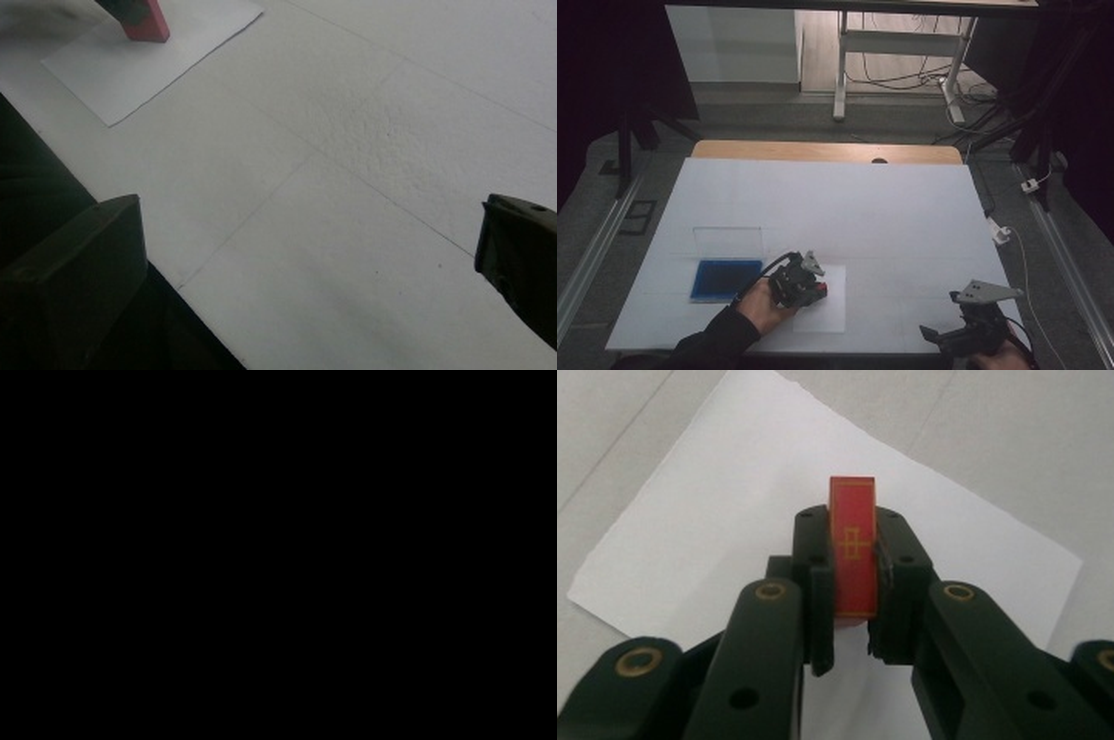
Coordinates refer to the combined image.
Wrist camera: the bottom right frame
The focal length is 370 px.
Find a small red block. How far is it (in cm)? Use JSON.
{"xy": [853, 543], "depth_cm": 10.1}
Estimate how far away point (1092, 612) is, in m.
0.128
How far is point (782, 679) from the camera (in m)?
0.057
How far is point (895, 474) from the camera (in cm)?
13.3
